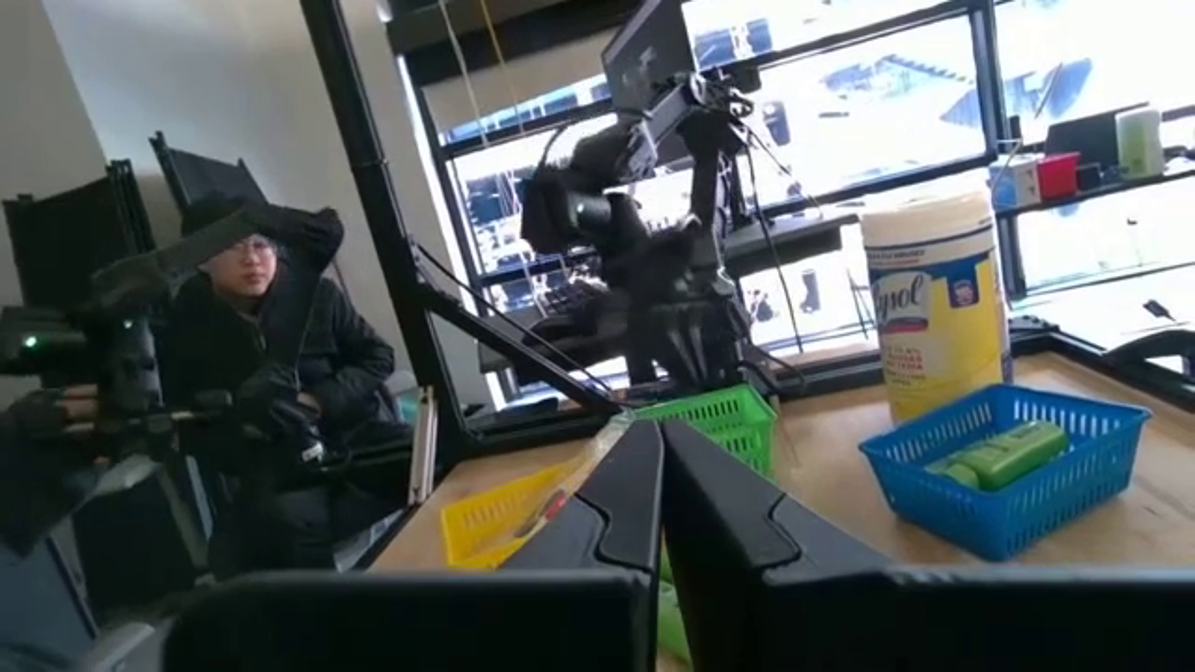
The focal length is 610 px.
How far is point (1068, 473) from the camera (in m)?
0.378
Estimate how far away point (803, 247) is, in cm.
113.8
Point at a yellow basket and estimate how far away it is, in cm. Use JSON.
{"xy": [482, 519], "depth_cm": 52.8}
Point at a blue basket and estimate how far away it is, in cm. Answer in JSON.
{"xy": [994, 523], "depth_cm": 36.2}
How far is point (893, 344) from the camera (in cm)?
54.1
